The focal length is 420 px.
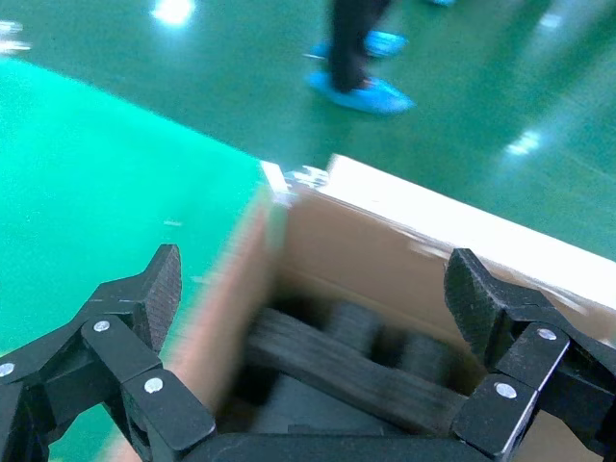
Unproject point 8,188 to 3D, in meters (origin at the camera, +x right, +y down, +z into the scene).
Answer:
(-0.373, -0.053, 0.503)

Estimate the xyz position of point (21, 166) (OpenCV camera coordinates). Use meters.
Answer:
(-0.364, -0.083, 0.514)

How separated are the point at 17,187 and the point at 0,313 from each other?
0.157 meters

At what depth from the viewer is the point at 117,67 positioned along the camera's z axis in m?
0.642

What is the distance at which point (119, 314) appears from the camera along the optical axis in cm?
10.2

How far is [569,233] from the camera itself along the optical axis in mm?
611

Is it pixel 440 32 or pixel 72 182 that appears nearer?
pixel 72 182

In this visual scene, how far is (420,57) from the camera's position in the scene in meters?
0.706

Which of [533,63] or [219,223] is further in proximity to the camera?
[533,63]

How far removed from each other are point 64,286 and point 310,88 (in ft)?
1.460

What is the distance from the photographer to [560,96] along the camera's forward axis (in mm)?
702

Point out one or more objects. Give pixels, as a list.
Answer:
- carton [398,241]

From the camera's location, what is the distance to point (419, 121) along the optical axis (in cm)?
65.8

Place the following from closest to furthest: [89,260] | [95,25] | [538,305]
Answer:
[538,305], [89,260], [95,25]

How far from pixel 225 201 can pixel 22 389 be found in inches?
17.33

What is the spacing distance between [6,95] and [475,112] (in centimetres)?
68.9

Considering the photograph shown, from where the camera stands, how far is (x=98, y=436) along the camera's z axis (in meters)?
0.410

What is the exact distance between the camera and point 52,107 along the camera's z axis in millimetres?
549
